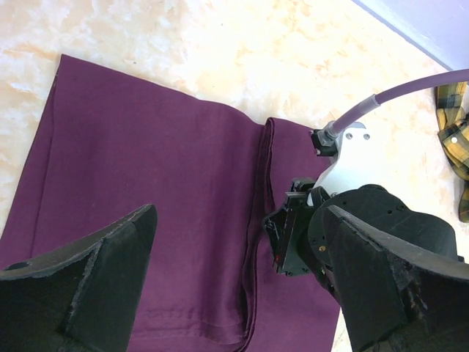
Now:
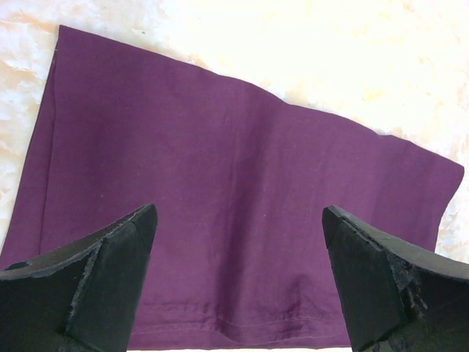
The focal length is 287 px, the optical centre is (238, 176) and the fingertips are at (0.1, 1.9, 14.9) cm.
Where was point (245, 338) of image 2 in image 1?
[228, 337]
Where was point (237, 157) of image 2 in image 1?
[216, 170]
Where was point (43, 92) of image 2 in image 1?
[43, 110]
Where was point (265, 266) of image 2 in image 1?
[244, 268]
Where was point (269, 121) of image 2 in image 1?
[243, 138]
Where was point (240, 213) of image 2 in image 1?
[220, 219]
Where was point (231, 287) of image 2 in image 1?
[214, 289]
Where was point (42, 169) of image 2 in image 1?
[38, 179]
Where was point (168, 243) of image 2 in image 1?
[155, 252]
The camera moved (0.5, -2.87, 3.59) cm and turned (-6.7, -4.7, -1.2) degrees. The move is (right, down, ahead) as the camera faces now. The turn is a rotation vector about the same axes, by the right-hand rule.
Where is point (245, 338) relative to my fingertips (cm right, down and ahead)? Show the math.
Same point in image 1: (228, 337)
Lens distortion: small
Without the rotation = (228, 337) rotated by (6.7, 4.7, 1.2) degrees = (249, 295)
Parallax in y = 295 - 338 = -43 px
Pixels from centre = 295 - 176 = 119 px
Depth = (focal length * move down - pixels from centre * move ahead) / parallax = (287 * (-2.87) - 119 * 3.59) / (-43) = (-823.69 - 427.21) / (-43) = -1250.9 / (-43) = 29.1 cm
Right of the camera ≈ 0.8 cm
Down from the camera ≈ 16.6 cm
From the fingertips = (right, down, depth) - fingertips = (0.8, 16.6, 29.1) - (0.1, 1.9, 14.9) = (0.7, 14.7, 14.2) cm
Between the fingers? no
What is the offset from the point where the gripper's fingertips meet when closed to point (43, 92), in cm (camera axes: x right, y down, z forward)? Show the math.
Same point in image 1: (43, 110)
Lens distortion: small
Without the rotation = (43, 110) rotated by (6.7, 4.7, 1.2) degrees = (71, 74)
Parallax in x = 71 - 43 = 28 px
Pixels from centre = 71 - 238 = -167 px
Depth = (focal length * move right - pixels from centre * move ahead) / parallax = (287 * 0.5 - (-167) * 3.59) / 28 = (143.5 - (-599.53)) / 28 = 743.03 / 28 = 26.5 cm
Right of the camera ≈ -18.2 cm
Down from the camera ≈ -7.9 cm
From the fingertips = (right, down, depth) - fingertips = (-18.2, -7.9, 26.5) - (0.1, 1.9, 14.9) = (-18.3, -9.8, 11.6) cm
Between the fingers? no
